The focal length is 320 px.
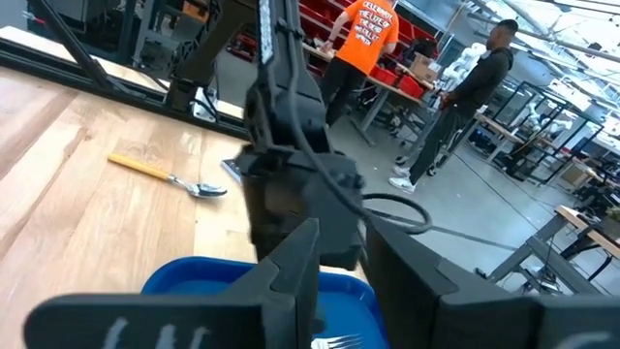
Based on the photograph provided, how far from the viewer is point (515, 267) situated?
2412 mm

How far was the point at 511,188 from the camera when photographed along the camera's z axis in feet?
16.728

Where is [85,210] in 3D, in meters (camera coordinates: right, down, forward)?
(-0.290, 0.045, 0.398)

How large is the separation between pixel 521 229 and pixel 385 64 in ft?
9.039

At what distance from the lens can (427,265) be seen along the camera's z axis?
69 millimetres

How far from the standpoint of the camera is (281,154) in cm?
26.4

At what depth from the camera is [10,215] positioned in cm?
34.8

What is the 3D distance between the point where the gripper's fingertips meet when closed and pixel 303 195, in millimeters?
122

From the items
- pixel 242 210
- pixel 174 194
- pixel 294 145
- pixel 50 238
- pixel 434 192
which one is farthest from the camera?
pixel 434 192

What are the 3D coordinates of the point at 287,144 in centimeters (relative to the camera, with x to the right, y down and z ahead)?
(-2.2, -2.8, 28.6)

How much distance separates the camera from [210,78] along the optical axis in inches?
24.94

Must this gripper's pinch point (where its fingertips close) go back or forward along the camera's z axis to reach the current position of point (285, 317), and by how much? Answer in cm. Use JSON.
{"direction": "back", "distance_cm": 6.2}

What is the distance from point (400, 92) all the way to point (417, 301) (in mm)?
3853

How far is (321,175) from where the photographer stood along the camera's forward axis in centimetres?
23.7

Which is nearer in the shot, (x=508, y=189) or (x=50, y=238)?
(x=50, y=238)

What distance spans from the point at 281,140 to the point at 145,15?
310.6 centimetres

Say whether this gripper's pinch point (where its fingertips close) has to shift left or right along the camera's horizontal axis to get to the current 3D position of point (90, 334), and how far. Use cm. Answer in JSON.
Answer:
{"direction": "left", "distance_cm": 3.6}

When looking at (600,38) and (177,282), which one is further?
(600,38)

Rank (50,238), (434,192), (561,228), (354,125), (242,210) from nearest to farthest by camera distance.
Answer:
(50,238) → (242,210) → (561,228) → (434,192) → (354,125)

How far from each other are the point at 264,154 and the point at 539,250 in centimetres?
268.1

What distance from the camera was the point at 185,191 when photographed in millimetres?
512

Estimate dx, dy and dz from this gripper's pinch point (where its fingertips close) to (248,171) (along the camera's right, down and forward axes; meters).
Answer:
(-0.069, -0.023, 0.184)

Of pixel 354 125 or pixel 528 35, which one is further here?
pixel 528 35

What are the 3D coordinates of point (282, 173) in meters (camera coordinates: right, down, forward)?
(-0.024, -0.002, 0.263)

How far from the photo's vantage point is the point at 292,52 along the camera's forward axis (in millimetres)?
320

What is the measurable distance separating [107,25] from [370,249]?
10.691 feet

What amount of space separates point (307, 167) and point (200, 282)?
24.4 centimetres
